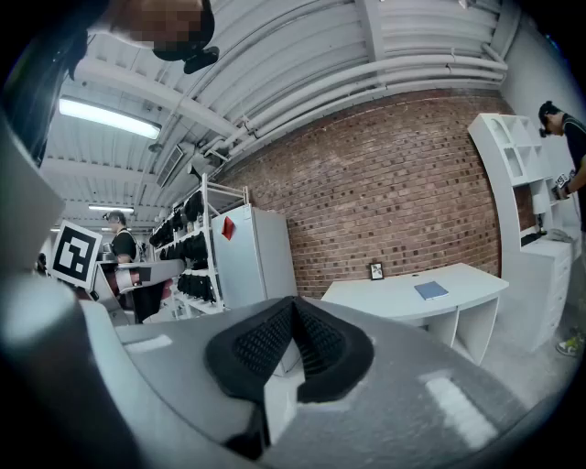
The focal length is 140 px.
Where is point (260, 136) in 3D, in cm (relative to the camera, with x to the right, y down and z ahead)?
(-38.0, -105.6, 139.8)

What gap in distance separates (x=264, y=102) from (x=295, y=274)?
1.957 metres

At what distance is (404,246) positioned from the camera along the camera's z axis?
37.62 inches

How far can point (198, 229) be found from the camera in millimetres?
1156

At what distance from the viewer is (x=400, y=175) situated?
3.139 feet

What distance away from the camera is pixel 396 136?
94.6 centimetres

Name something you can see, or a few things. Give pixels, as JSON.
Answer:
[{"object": "blue book", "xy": [430, 289]}]

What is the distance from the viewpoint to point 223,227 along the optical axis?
101.1 cm

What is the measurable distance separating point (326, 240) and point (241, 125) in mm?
1837

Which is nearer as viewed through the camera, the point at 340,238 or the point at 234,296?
the point at 234,296

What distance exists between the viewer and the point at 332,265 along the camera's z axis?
123.6 cm

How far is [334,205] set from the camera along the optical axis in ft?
4.041

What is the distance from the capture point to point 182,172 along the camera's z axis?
1.776 meters

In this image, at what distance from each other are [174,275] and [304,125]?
1.755 m

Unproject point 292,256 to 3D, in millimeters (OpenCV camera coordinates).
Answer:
(-12, 281, 1426)

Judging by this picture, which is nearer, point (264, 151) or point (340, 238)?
point (340, 238)

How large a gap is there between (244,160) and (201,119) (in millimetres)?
776

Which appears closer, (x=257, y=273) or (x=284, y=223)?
(x=257, y=273)
